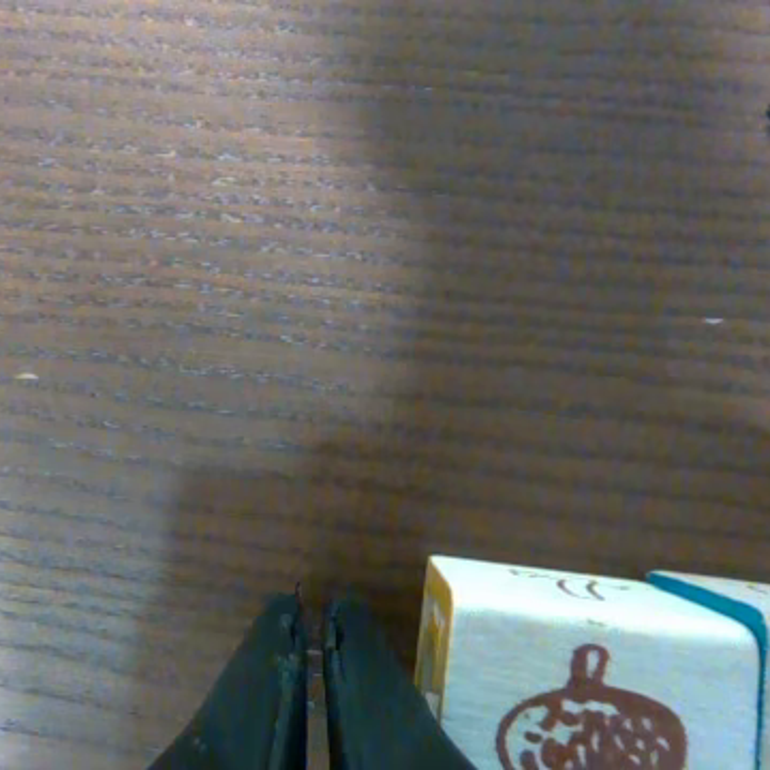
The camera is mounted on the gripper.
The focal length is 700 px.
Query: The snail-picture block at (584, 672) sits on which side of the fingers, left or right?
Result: Right
